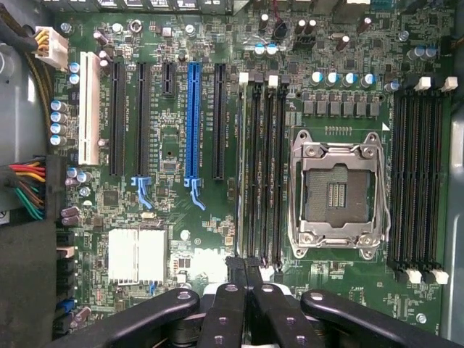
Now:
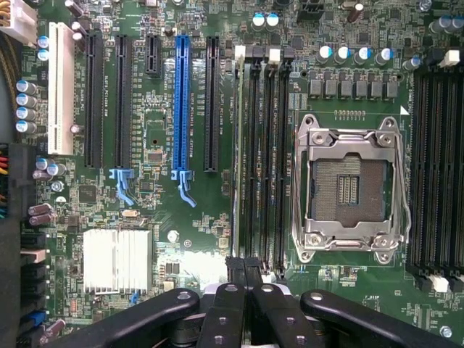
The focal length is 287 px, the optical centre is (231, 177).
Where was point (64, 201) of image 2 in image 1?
[90, 204]
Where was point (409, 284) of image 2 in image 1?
[390, 277]
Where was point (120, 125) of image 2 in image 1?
[140, 139]
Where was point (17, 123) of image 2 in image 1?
[51, 137]
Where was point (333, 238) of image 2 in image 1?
[324, 237]
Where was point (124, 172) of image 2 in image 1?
[143, 179]
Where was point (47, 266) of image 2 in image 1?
[75, 261]
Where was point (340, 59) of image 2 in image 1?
[330, 83]
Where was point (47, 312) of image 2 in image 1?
[75, 301]
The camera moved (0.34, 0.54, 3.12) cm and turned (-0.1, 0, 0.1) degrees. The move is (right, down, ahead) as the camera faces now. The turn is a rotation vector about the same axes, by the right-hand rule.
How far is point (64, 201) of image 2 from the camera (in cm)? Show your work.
Match in image 1: (90, 204)
Lens distortion: small
With the camera's turn undone = (90, 204) rotated by (0.1, 0, -0.1) degrees = (90, 204)
Parallax in x = 90 − 64 = 26 px
Pixels from centre = 90 − 231 = -141 px
Depth = (focal length × move right − pixels from centre × move ahead) ÷ parallax = (287 × 0.34 − (-141) × 3.12) ÷ 26 = (97.58 − (-439.92)) ÷ 26 = 537.5 ÷ 26 = 20.7 cm
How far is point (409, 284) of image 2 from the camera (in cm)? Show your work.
Match in image 1: (390, 277)
Lens distortion: small
With the camera's turn undone = (390, 277) rotated by (0.1, 0, -0.1) degrees = (390, 276)
Parallax in x = 390 − 409 = -19 px
Pixels from centre = 390 − 231 = 159 px
Depth = (focal length × move right − pixels from centre × move ahead) ÷ parallax = (287 × 0.34 − 159 × 3.12) ÷ (-19) = (97.58 − 496.08) ÷ (-19) = -398.5 ÷ (-19) = 21.0 cm
